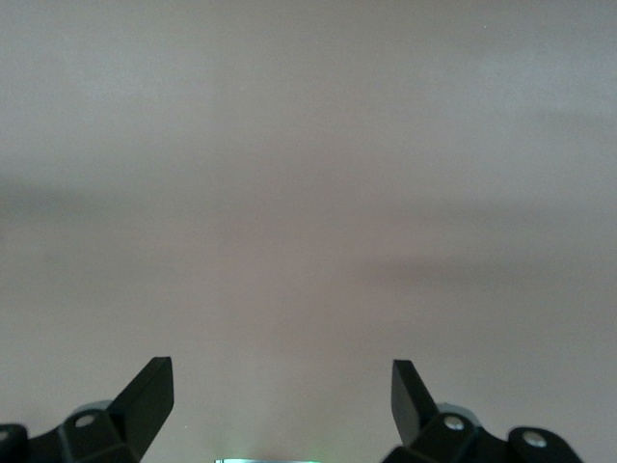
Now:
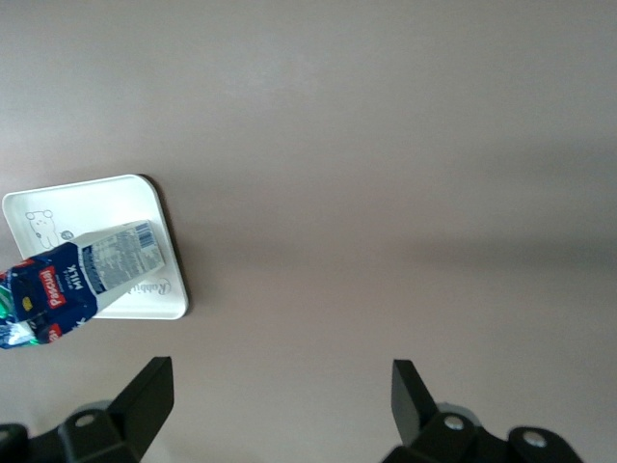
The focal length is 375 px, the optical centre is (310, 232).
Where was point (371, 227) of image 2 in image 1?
[124, 175]
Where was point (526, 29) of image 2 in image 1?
[222, 39]
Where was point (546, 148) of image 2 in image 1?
[241, 122]
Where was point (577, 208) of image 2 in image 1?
[264, 167]
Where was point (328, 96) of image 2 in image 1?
[85, 65]
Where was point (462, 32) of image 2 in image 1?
[182, 33]
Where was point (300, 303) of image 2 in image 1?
[67, 242]
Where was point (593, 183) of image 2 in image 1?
[271, 149]
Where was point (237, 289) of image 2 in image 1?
[5, 231]
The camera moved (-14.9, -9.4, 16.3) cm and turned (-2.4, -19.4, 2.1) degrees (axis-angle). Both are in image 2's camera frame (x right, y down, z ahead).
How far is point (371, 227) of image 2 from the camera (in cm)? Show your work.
Same point in image 1: (124, 175)
Lens distortion: small
Without the rotation = (124, 175) rotated by (2.4, 19.4, -2.1) degrees = (261, 169)
Parallax in x = 261 − 371 = -110 px
Pixels from centre = 261 − 310 = -49 px
Depth = (focal length × move right − pixels from centre × move ahead) ÷ parallax = (375 × (-14.9) − (-49) × 16.3) ÷ (-110) = (-5587.5 − (-798.7)) ÷ (-110) = -4788.8 ÷ (-110) = 43.5 cm
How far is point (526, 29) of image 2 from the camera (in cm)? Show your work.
Same point in image 1: (222, 39)
Lens distortion: small
Without the rotation = (222, 39) rotated by (2.4, 19.4, -2.1) degrees = (343, 25)
Parallax in x = 343 − 526 = -183 px
Pixels from centre = 343 − 310 = 33 px
Depth = (focal length × move right − pixels from centre × move ahead) ÷ parallax = (375 × (-14.9) − 33 × 16.3) ÷ (-183) = (-5587.5 − 537.9) ÷ (-183) = -6125.4 ÷ (-183) = 33.5 cm
